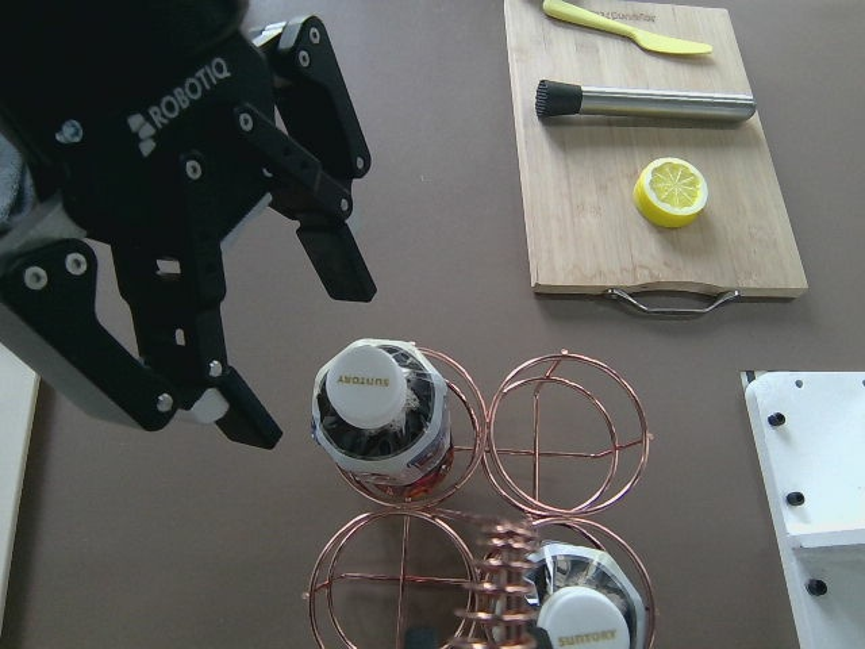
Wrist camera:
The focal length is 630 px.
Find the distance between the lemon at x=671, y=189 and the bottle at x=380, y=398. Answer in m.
0.377m
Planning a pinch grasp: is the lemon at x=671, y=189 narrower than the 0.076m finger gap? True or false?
True
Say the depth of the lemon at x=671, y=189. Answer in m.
0.540m
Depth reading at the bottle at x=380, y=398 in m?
0.279m
